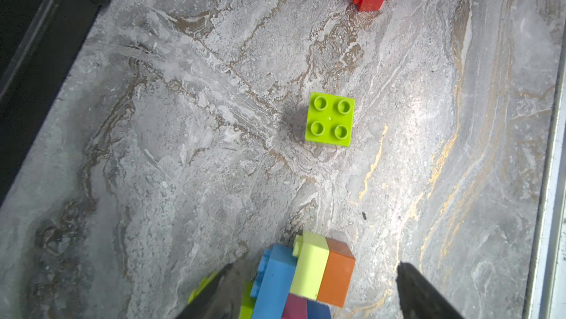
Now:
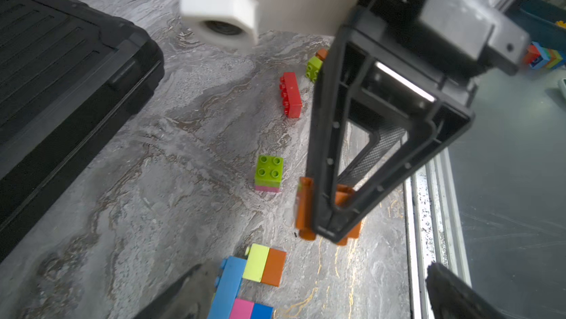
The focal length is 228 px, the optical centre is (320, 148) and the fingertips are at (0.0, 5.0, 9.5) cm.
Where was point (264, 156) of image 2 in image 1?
[320, 94]
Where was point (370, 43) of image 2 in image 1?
out of view
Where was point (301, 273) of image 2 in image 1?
[371, 270]
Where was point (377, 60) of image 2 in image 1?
out of view
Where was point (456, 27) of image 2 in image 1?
out of view
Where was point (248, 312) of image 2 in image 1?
out of view
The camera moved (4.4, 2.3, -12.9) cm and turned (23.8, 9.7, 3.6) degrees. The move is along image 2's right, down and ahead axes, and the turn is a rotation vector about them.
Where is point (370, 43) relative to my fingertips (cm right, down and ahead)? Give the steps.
In image 1: out of view, so can't triangulate
Estimated depth: about 9.0 cm
Right of the camera: about 2.0 cm
Down from the camera: about -3.9 cm
Offset = (right, down, depth) - fingertips = (2.0, -3.9, 9.0) - (0.0, 5.0, 9.5) = (2.0, -8.9, -0.5) cm
Would closing now pinch that exact spot? no
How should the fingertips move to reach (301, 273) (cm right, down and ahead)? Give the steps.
In image 1: (371, 270)
Lens distortion: small
Without the rotation = (371, 270) rotated by (-23.8, -9.7, -3.6) degrees = (358, 426)
Shift in y = 426 - 273 = 153 px
Pixels from centre = 426 - 148 = 278 px
Depth = (focal length * move down - pixels from centre * move ahead) / shift = (228 * 2.3 - 278 * (-12.9)) / 153 = (524.4 - (-3586.2)) / 153 = 4110.6 / 153 = 26.9 cm
Right of the camera: about -2.2 cm
Down from the camera: about 13.8 cm
Offset = (right, down, depth) - fingertips = (-2.2, 13.8, 26.9) - (0.0, 5.0, 9.5) = (-2.2, 8.8, 17.4) cm
Would closing now pinch that exact spot? no
